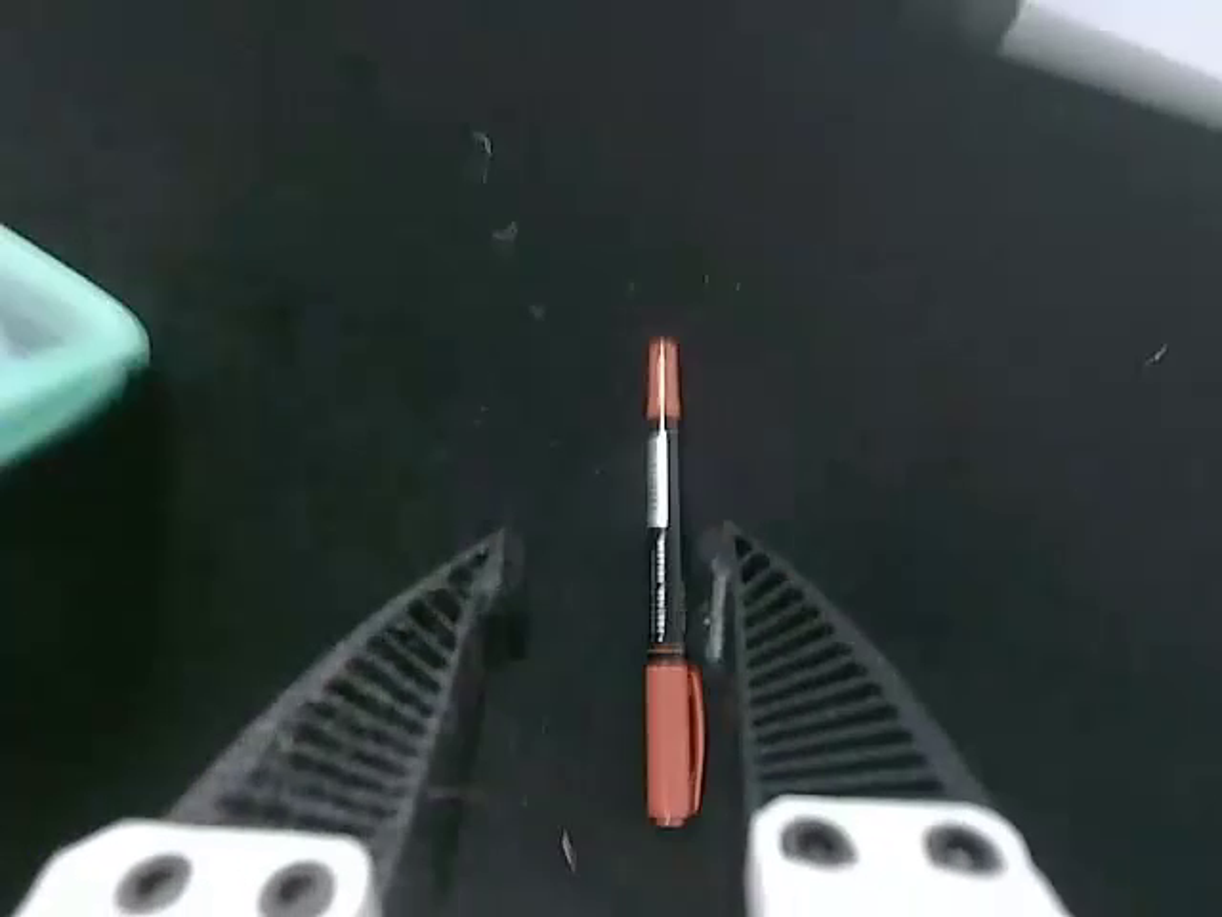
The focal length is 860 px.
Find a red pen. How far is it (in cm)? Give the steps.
Position in the image: (661, 574)
Endpoints: (674, 339), (674, 826)
Span in the image = 826 - 339 = 487 px
True span ≈ 14.8 cm
Distance from the camera = focal length × true span / span in the image = 860 × 14.8 / 487 = 26.1 cm
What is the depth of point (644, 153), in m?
0.31
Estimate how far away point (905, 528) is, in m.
0.28
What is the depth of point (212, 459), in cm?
24.3
